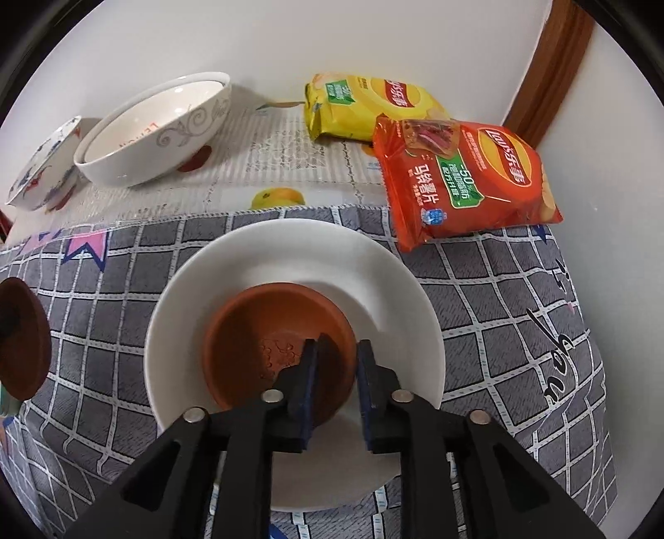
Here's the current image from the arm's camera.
Order the white bowl located at (315, 257) and the point at (131, 242) by distance to the camera: which is closest?
A) the white bowl located at (315, 257)
B) the point at (131, 242)
Answer:
A
From this vantage point, how far off is the point at (363, 112)?
A) 39.1 cm
B) 20.8 cm
Answer:
B
Taking the point at (169, 135) as the closer one, how much farther is the point at (163, 190)?
A) 3.7 cm
B) 5.3 cm
C) 2.6 cm
D) 1.8 cm
Answer:
A
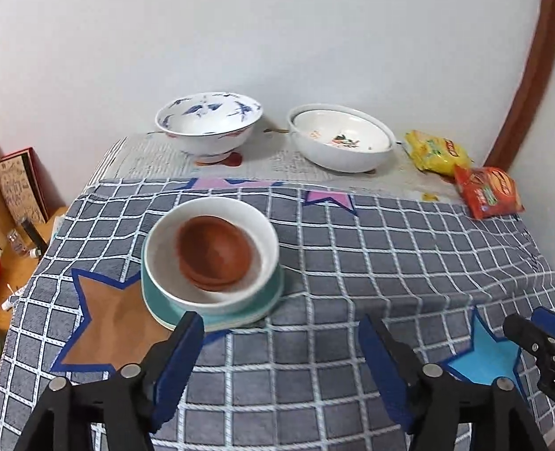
Order the stacked bowls located at (211, 248) and the teal plate located at (215, 310) by distance to the camera: which is closest?
A) the teal plate
B) the stacked bowls
Answer:
A
From this vantage point, how far off is the checked tablecloth located at (330, 248)?
A) 34.1 cm
B) 15.9 cm
Answer:
A
Taking the point at (190, 213) as the closer one, how much farther is the point at (59, 229)?
A) 4.2 cm
B) 19.0 cm
C) 8.9 cm
Answer:
A
